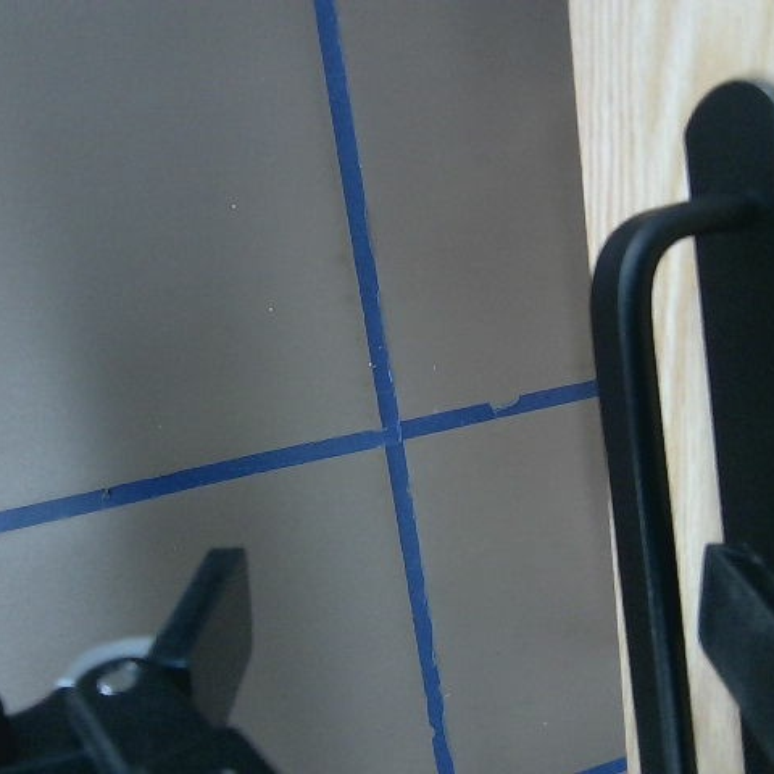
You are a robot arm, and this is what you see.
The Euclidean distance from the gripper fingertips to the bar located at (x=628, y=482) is 3.8 centimeters.
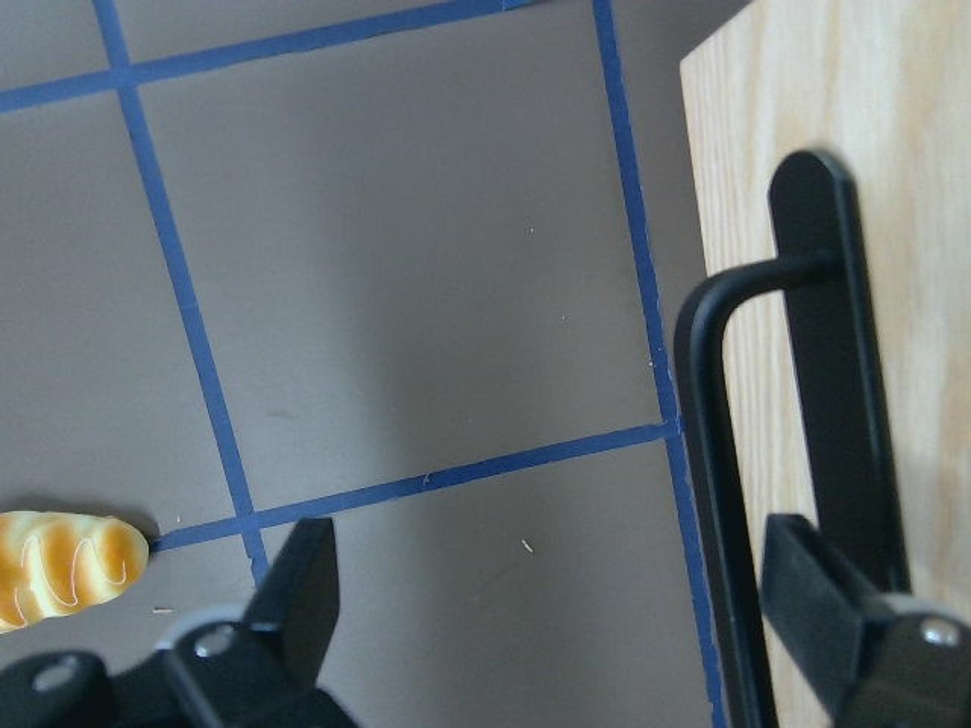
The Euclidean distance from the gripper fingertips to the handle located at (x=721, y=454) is 4.2 centimeters.
